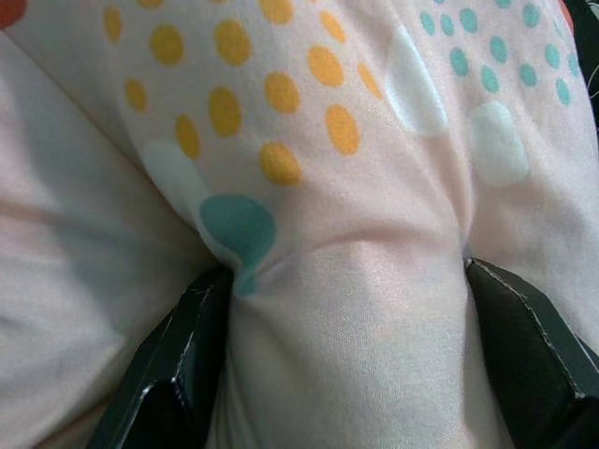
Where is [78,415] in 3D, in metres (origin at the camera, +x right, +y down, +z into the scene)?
(-0.046, 0.039, 0.077)

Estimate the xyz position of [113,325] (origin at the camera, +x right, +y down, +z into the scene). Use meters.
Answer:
(-0.041, 0.023, 0.082)

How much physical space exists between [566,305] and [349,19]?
0.293 feet

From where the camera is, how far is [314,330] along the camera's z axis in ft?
0.227

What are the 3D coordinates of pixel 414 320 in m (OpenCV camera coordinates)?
(0.021, 0.019, 0.073)

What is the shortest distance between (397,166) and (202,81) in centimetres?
4.0

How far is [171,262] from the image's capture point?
0.091 meters

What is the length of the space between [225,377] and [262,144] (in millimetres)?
52

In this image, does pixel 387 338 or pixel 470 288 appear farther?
pixel 470 288

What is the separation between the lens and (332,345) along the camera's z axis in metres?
0.068

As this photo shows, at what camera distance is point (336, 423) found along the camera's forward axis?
0.064 metres

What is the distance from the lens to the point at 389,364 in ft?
0.223

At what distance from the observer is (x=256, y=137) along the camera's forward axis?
6.7 centimetres

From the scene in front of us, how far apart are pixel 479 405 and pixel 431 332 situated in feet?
0.063

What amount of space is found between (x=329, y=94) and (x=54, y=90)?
0.211ft

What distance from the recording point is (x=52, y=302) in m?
0.077

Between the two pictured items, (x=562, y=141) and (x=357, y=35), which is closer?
(x=357, y=35)

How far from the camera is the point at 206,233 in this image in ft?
0.270

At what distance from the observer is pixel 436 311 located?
78 millimetres
